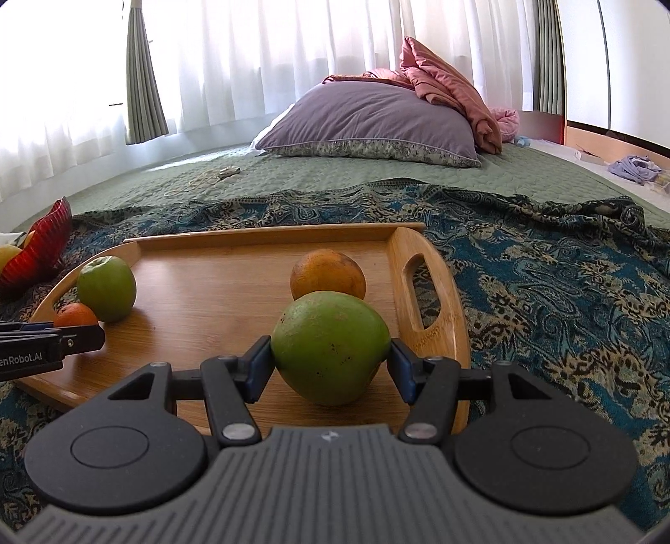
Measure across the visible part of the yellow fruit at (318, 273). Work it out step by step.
True span ≈ 4.8 cm
Edge pixels: (291, 274), (363, 273)
Span in pixels = sqrt((363 - 291)^2 + (274 - 273)^2) = 72 px
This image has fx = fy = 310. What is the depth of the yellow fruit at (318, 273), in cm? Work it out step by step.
Distance = focal length * true span / span in pixels = 310 * 4.8 / 72 = 20.7 cm
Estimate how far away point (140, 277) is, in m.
0.293
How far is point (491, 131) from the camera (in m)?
0.766
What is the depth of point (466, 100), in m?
0.778
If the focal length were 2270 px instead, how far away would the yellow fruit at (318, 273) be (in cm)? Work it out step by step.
Distance = focal length * true span / span in pixels = 2270 * 4.8 / 72 = 151.3 cm
